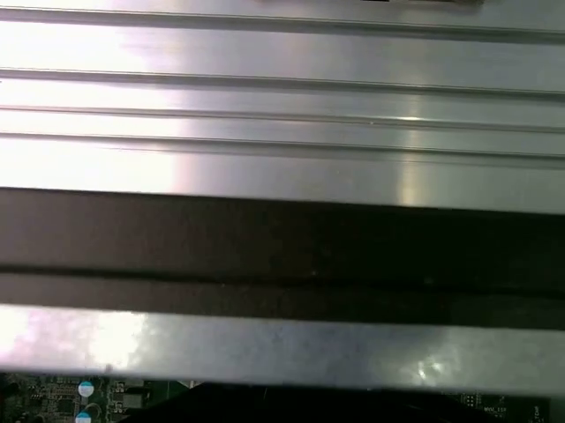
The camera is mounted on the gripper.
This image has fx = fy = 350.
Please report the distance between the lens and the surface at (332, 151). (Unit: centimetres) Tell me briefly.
Along the camera's viewing axis, the surface at (332, 151) is 21.7 cm out.

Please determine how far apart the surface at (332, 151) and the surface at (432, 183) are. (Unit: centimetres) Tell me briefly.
Taking depth into account, the surface at (332, 151) and the surface at (432, 183) are 6.5 cm apart.

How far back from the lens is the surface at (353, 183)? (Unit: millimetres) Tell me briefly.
The surface at (353, 183) appears at a camera distance of 215 mm.

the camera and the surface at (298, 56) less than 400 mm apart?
yes

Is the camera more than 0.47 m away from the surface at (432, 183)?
no

